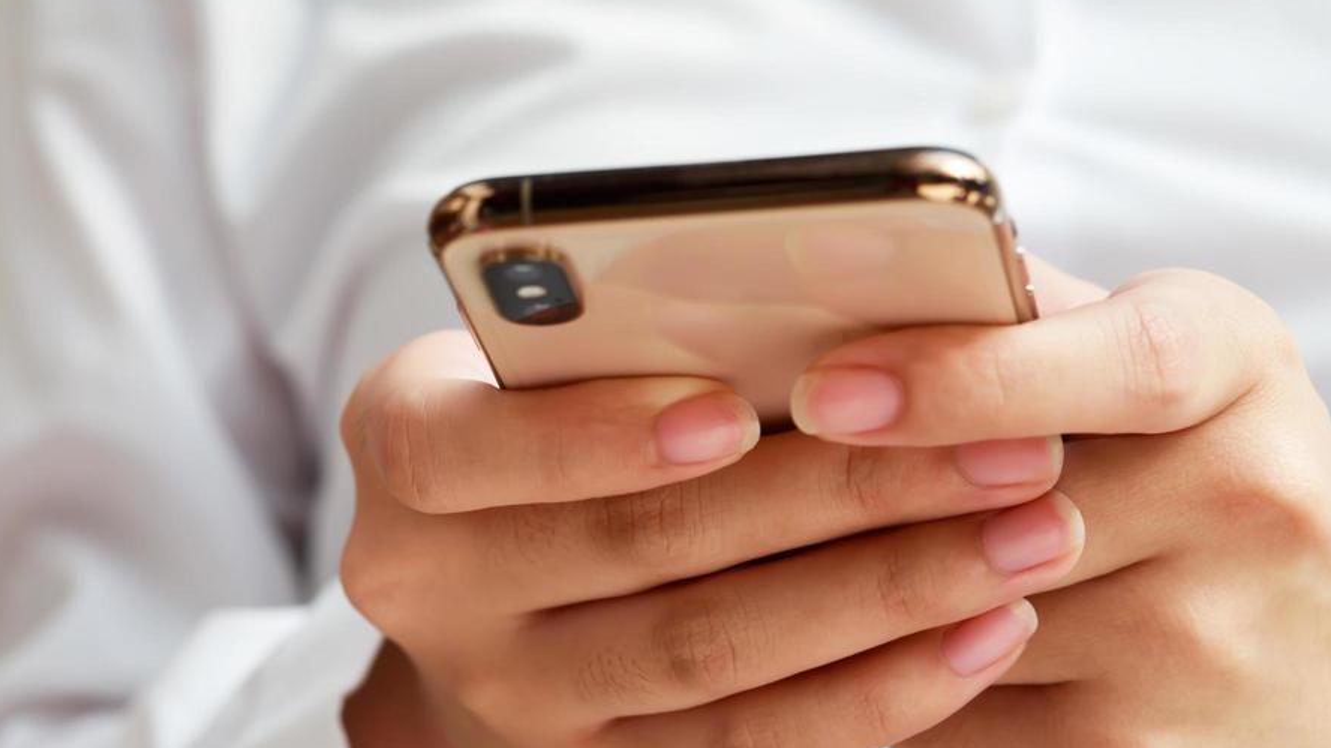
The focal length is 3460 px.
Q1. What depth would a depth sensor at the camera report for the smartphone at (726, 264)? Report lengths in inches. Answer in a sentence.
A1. Along the camera's viewing axis, the smartphone at (726, 264) is 17.8 inches out.

